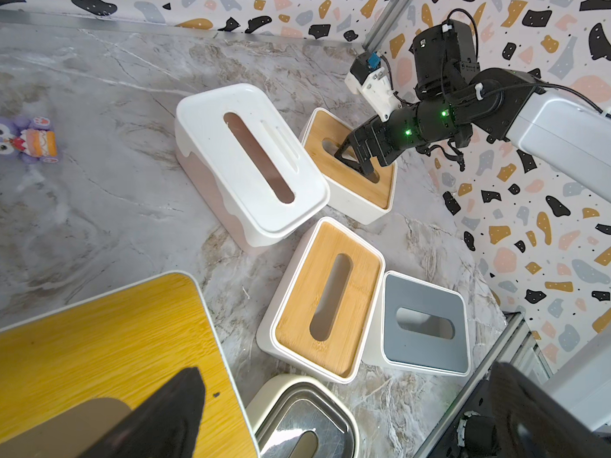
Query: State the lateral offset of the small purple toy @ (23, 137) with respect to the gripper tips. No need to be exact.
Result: Probably 33 cm to the left.
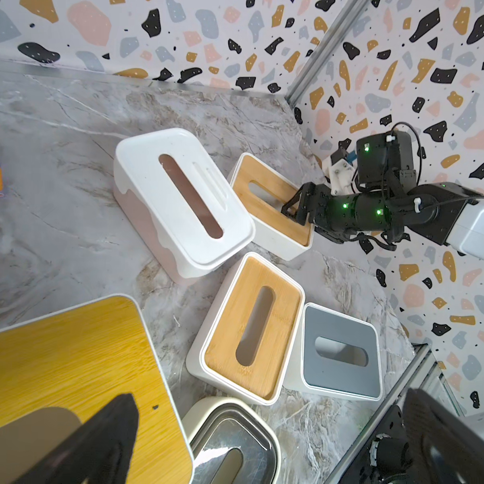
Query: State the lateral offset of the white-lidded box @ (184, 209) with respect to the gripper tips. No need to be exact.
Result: Probably 12 cm to the left.
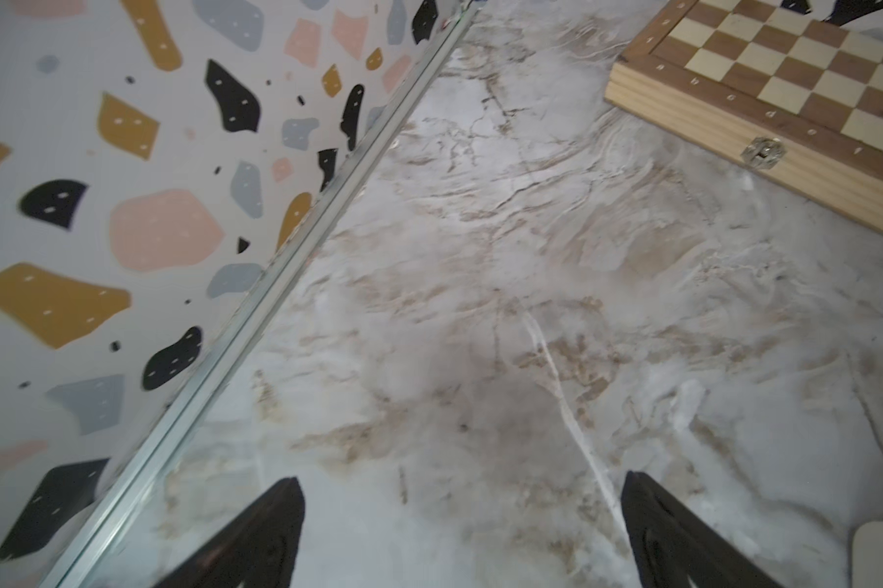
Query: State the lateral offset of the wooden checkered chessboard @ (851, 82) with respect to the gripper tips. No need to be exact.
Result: Probably 26 cm to the right.
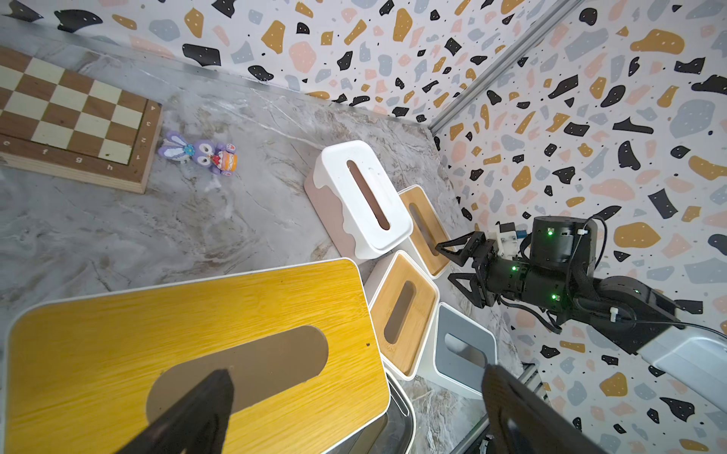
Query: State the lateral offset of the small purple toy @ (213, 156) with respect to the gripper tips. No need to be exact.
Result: Probably 21 cm to the left.
